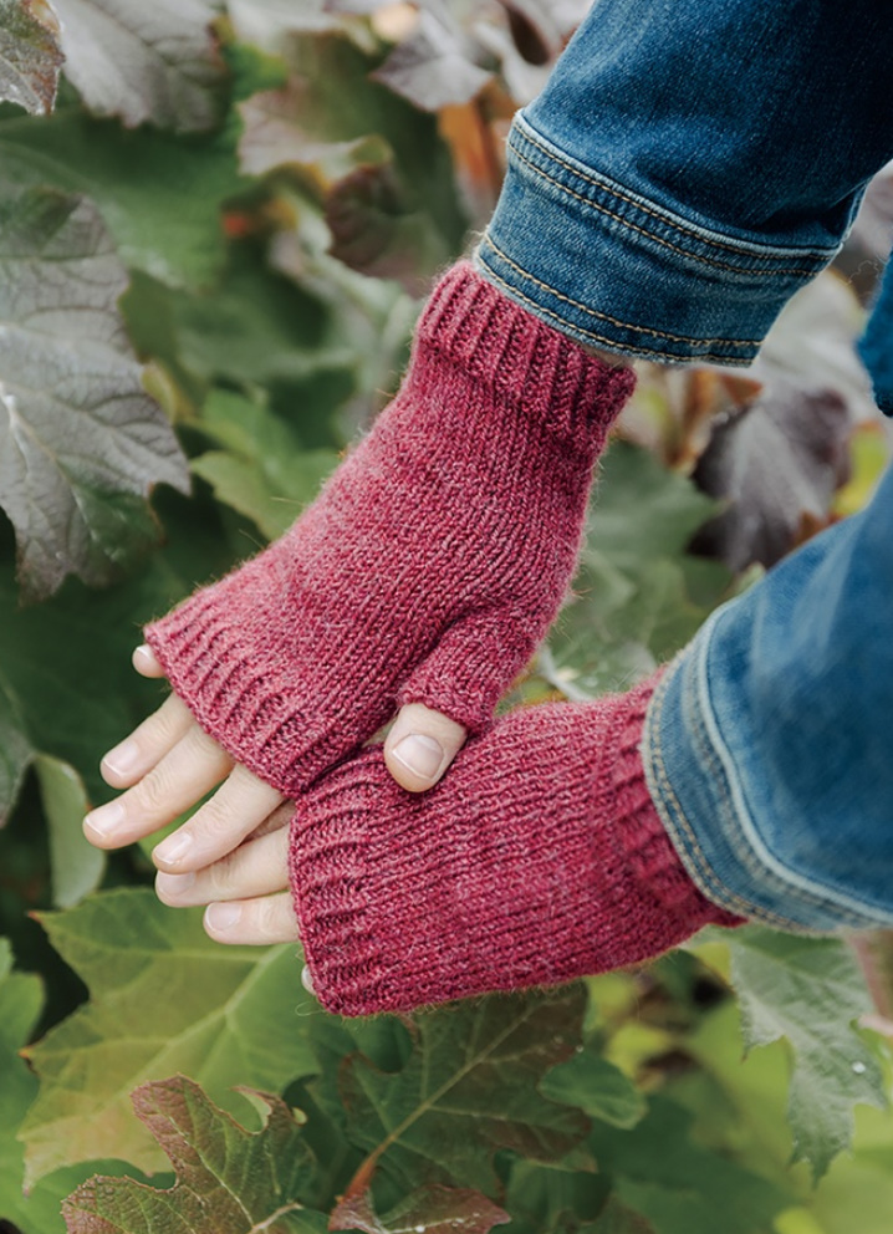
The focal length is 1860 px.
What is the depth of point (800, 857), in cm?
50.4
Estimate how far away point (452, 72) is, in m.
0.701
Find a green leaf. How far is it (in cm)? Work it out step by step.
Location: (154, 1025)
Endpoints: (23, 1127), (294, 948)
Size in the image = sqrt((294 - 23)^2 + (1127 - 948)^2) = 325 px
Physical size ≈ 11.4 cm
Distance from the camera = focal length * physical size / size in the image = 1860 * 11.4 / 325 = 65.2 cm
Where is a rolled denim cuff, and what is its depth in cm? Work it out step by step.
Location: (631, 263)
Endpoints: (496, 210), (775, 317)
Size in the image = sqrt((775 - 496)^2 + (317 - 210)^2) = 299 px
Physical size ≈ 9.4 cm
Distance from the camera = focal length * physical size / size in the image = 1860 * 9.4 / 299 = 58.5 cm
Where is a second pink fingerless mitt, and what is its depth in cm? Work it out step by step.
Location: (491, 865)
Endpoints: (297, 917), (659, 820)
Size in the image = sqrt((659 - 297)^2 + (917 - 820)^2) = 375 px
Physical size ≈ 11.4 cm
Distance from the camera = focal length * physical size / size in the image = 1860 * 11.4 / 375 = 56.5 cm
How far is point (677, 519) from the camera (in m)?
0.790
